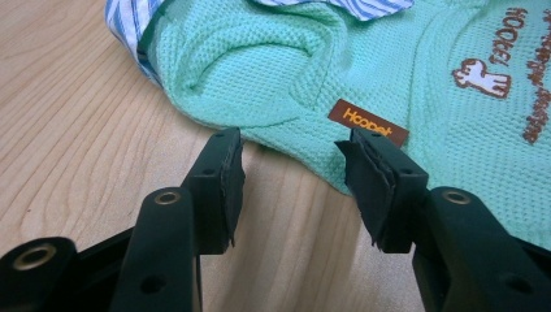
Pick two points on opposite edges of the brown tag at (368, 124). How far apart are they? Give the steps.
Actual span ≈ 2.8 cm
Edge pixels: (333, 108), (404, 141)
Apparent span = √((404 - 333)² + (141 - 108)²) = 78 px
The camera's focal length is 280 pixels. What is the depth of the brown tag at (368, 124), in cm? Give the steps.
Distance = focal length × actual span / apparent span = 280 × 2.8 / 78 = 10.1 cm
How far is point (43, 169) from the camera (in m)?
0.107
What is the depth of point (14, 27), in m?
0.144
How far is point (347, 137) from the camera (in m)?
0.101
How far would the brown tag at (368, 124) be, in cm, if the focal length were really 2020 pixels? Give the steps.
Distance = focal length × actual span / apparent span = 2020 × 2.8 / 78 = 72.5 cm
